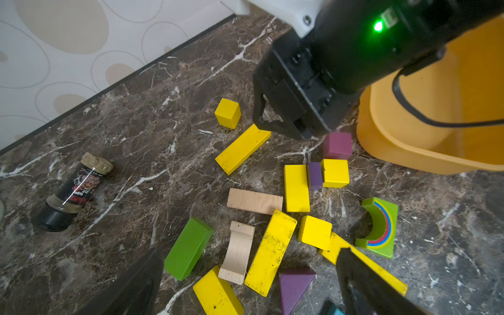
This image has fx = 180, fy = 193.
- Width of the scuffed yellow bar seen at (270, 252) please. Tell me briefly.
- It measures about 3.0 cm.
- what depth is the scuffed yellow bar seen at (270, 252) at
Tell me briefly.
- 21.2 cm from the camera.
